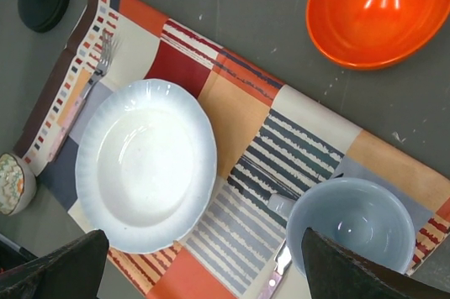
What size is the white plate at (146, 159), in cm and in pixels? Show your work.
True span: about 20.4 cm
Edge pixels: (124, 250), (168, 82)
Apparent span = sqrt((168 - 124)^2 + (250 - 82)^2) = 174 px
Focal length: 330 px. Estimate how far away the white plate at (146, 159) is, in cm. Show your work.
Depth = focal length * true span / apparent span = 330 * 20.4 / 174 = 38.7 cm
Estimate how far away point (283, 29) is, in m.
0.364
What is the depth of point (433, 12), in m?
0.263
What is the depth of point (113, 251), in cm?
44.3
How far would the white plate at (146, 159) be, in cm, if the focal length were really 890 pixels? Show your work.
Depth = focal length * true span / apparent span = 890 * 20.4 / 174 = 104.3 cm
